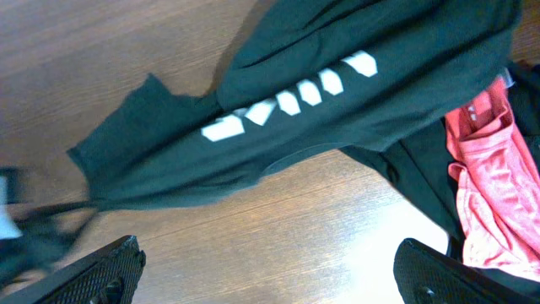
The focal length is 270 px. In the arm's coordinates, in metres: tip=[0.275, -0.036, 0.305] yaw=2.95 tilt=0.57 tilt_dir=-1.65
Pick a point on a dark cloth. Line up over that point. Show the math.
Dark cloth: at (154, 165)
Where the gripper would land: (284, 204)
Offset right in the image ≈ -0.187 m
Offset up in the image ≈ 0.054 m
Image right, in the arm's axes = (cos(yaw), sin(yaw)) = (cos(2.95), sin(2.95)) = (-0.982, 0.190)
Image up, in the arm's axes = (-sin(yaw), cos(yaw)) = (-0.190, -0.982)
Move = offset right * image right + offset up * image up = -0.187 * (-0.982, 0.190) + 0.054 * (-0.190, -0.982) = (0.173, -0.089) m
Goal = tip + move = (0.275, -0.036) + (0.173, -0.089) = (0.448, -0.125) m
Length of the move = sqrt(0.173^2 + (-0.089)^2) = 0.195 m
Lined up before moving (within 0.02 m)? 0.195 >= 0.02, so no
